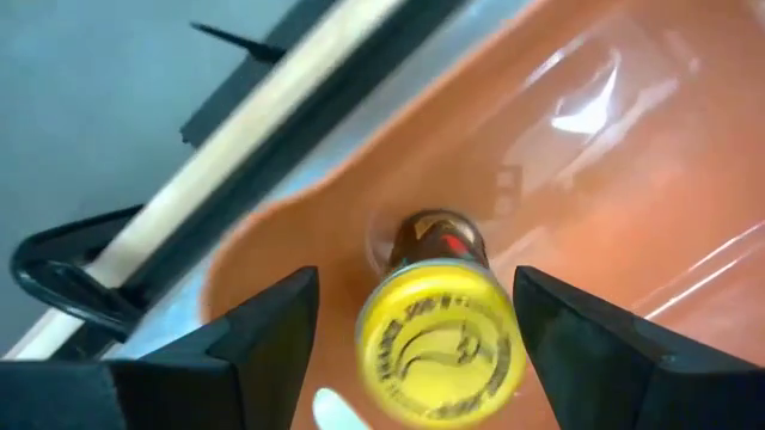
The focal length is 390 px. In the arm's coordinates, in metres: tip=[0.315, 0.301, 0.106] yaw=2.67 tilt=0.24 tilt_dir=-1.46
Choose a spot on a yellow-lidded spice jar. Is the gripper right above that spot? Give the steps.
Yellow-lidded spice jar: at (441, 341)
Going straight down, the gripper lands at: (420, 285)
Error right in the image ~ 0.006 m
Error up in the image ~ -0.012 m
Image right, in the arm's axes = (cos(yaw), sin(yaw)) = (cos(2.67), sin(2.67)) = (-0.891, 0.454)
Image up, in the arm's axes = (-sin(yaw), cos(yaw)) = (-0.454, -0.891)
Move = error right * image right + error up * image up = 0.006 * (-0.891, 0.454) + (-0.012) * (-0.454, -0.891) = (0.000, 0.013) m
New position = tip + move = (0.315, 0.301) + (0.000, 0.013) = (0.315, 0.314) m
Length of the move = sqrt(0.000**2 + 0.013**2) = 0.013 m
Lined up (within 0.02 m)? 0.013 < 0.02, so yes
